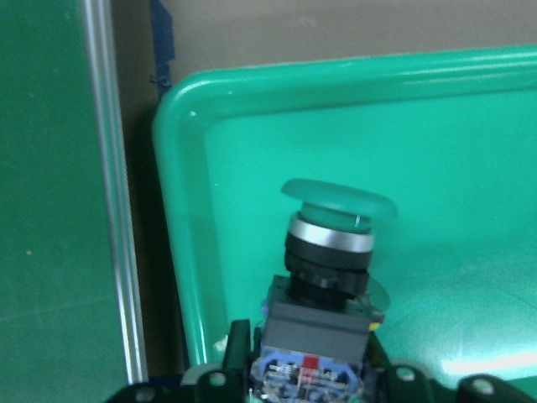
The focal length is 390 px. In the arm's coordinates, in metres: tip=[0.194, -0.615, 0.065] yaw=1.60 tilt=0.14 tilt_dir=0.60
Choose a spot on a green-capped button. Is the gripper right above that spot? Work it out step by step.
Green-capped button: pixel (336, 243)
Spot straight below the gripper: (281, 275)
Error right in the picture ≈ 0.008 m
Error up in the picture ≈ 0.052 m
Picture right, in the arm's axes = (cos(yaw), sin(yaw)) = (cos(1.60), sin(1.60)) = (-0.029, 1.000)
Picture up, in the arm's axes = (-sin(yaw), cos(yaw)) = (-1.000, -0.029)
Move = error right × picture right + error up × picture up = 0.008 × (-0.029, 1.000) + 0.052 × (-1.000, -0.029) = (-0.052, 0.006) m
New position = tip + move = (0.194, -0.615) + (-0.052, 0.006) = (0.142, -0.609) m
Distance to move = √((-0.052)² + 0.006²) = 0.052 m
Lined up (within 0.02 m)? 0.052 ≥ 0.02, so no
